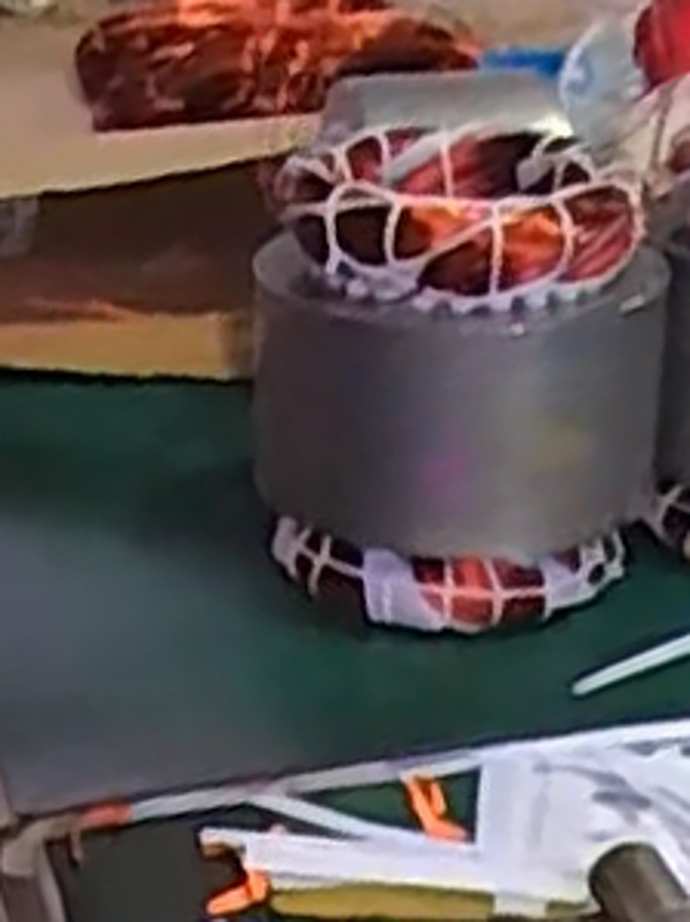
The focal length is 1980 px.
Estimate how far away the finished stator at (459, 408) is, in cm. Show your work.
Edge pixels: (459, 125), (459, 634)
Actual size ≈ 19.9 cm
Size in the image = 634 - 125 = 509 px
Depth = focal length × actual size / size in the image = 1980 × 19.9 / 509 = 77.4 cm
